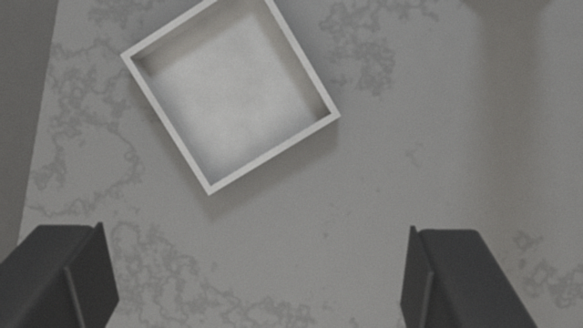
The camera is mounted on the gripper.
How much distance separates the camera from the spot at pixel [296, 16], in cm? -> 35.9 centimeters.
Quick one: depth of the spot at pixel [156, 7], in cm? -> 36.2 centimeters.
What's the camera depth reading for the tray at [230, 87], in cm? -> 36.4 centimeters.
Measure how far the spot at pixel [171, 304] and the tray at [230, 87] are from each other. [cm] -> 19.6 centimeters.
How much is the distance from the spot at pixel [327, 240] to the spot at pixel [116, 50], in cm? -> 23.6 centimeters.
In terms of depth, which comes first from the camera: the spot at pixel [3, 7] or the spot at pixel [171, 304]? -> The spot at pixel [171, 304].
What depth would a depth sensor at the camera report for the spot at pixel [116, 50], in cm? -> 36.7 centimeters.
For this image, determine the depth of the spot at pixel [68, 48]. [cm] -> 36.8 centimeters.
